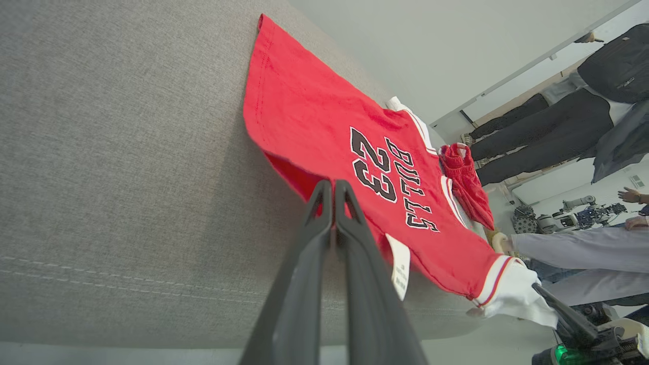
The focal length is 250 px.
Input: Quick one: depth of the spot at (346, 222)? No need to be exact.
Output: 8 cm.
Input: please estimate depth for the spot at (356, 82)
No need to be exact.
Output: 41 cm.
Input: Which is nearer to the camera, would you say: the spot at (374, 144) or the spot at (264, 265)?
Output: The spot at (264, 265).
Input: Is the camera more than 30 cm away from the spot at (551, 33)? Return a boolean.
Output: True
